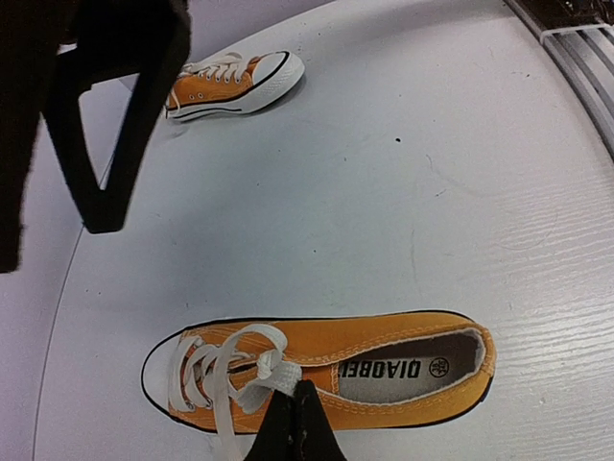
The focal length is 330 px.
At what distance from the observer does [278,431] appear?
0.212 ft

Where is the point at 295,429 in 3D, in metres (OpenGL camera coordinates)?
(-0.001, -0.053, -0.073)

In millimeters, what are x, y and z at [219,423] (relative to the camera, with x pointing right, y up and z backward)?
(-50, -124, -175)

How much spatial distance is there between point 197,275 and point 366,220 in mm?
167

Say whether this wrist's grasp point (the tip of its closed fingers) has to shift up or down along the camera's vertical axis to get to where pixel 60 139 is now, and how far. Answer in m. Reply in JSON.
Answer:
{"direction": "up", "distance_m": 0.083}

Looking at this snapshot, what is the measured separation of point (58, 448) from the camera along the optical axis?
0.288 meters

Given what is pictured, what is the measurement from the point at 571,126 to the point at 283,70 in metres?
0.289

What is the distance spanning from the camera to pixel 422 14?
33.4cm

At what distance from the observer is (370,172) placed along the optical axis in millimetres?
261

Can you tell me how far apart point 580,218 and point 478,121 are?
0.377ft

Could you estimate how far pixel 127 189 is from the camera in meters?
0.101

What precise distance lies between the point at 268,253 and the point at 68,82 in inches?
8.02

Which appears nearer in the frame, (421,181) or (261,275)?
(421,181)

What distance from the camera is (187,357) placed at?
7.72 inches

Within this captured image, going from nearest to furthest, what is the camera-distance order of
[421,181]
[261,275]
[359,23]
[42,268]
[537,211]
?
[537,211] → [421,181] → [261,275] → [359,23] → [42,268]

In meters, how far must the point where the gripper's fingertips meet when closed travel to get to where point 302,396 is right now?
0.015

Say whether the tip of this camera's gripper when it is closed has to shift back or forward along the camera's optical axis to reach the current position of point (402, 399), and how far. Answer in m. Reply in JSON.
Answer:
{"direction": "forward", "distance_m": 0.061}

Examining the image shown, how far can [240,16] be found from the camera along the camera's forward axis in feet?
1.709

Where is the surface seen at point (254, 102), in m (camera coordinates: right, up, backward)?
(-0.052, 0.143, -0.363)

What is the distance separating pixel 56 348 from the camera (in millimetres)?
384

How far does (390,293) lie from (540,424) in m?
0.130

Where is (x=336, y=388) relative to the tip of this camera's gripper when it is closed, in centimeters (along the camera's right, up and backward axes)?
(1.9, -3.4, -6.3)

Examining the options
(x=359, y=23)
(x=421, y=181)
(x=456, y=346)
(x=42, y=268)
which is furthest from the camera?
(x=42, y=268)

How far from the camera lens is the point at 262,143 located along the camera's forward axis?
0.346m

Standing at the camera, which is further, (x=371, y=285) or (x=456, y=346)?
(x=371, y=285)

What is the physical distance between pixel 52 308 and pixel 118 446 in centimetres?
33.6

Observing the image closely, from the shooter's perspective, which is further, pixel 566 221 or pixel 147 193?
pixel 147 193
